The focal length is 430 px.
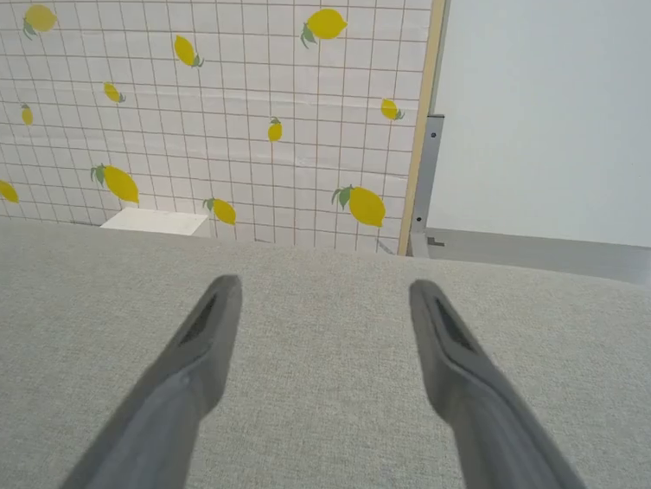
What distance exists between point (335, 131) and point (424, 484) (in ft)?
2.403

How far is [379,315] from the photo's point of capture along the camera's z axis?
35.1cm

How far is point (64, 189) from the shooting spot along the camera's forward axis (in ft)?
3.374

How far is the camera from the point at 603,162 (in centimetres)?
99.1

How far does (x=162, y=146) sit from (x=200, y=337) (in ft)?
3.106

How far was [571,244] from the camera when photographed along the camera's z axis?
1.098 metres

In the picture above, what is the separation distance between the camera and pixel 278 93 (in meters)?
0.844

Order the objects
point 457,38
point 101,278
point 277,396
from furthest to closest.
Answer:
point 457,38
point 101,278
point 277,396

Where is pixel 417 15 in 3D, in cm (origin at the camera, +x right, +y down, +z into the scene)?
(16.0, -40.1, 74.9)

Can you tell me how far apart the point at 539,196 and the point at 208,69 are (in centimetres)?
81.5

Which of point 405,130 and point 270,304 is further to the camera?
point 405,130

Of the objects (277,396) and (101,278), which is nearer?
(277,396)

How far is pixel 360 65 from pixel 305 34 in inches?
4.62

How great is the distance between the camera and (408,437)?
0.252m

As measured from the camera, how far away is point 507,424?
69mm

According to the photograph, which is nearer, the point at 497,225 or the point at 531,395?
the point at 531,395

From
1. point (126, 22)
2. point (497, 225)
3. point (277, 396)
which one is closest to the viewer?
point (277, 396)

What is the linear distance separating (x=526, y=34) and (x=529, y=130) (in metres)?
0.204

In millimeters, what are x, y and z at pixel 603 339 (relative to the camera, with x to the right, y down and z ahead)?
(229, 79, 354)

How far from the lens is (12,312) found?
0.329 meters

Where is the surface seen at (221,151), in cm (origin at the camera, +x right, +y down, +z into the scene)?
(-22.7, -20.4, 92.0)

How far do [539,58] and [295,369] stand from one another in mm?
913

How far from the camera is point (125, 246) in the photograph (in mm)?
438
